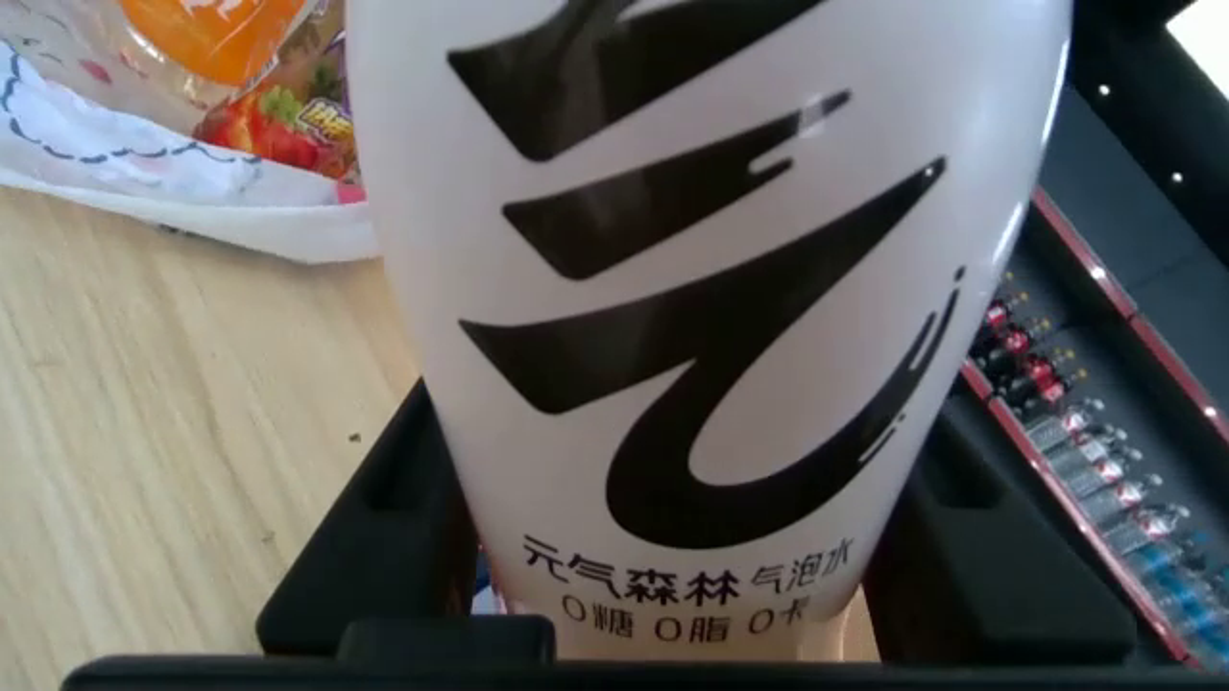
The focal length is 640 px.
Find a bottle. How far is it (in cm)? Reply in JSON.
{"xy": [1120, 498], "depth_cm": 187.4}
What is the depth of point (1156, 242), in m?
2.009
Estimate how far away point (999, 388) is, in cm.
201.8
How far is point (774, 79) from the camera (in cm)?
4.7
